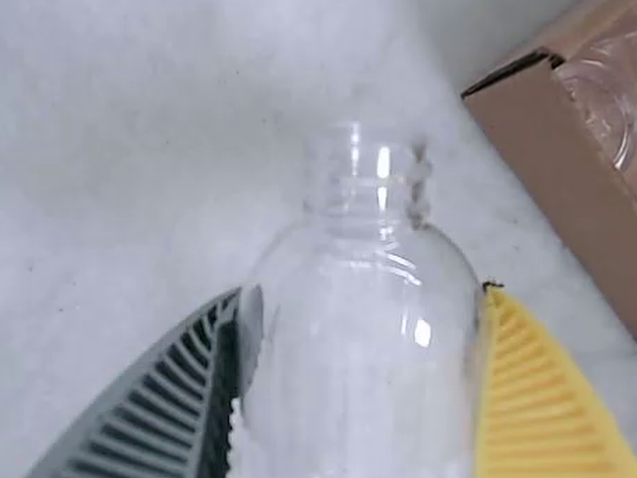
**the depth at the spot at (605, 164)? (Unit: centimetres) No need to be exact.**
12 cm

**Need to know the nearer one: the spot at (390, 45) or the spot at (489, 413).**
the spot at (489, 413)

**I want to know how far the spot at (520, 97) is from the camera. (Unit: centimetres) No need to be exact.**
13 cm

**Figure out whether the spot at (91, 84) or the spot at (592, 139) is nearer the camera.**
the spot at (592, 139)

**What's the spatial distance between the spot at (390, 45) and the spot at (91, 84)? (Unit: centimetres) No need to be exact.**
8 cm

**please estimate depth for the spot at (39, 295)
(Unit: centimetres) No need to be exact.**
16 cm

